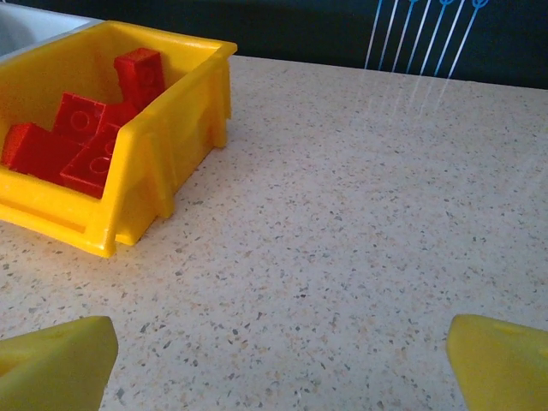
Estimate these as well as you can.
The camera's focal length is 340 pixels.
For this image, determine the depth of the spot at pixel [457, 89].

403 millimeters

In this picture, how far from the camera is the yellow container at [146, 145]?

180 millimeters

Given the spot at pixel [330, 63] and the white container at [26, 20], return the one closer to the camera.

the white container at [26, 20]

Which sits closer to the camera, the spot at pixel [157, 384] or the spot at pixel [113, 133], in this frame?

the spot at pixel [157, 384]

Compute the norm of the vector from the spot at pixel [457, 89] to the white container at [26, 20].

457 millimeters

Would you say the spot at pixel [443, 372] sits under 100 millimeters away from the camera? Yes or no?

no

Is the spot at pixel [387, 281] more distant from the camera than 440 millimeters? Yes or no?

no

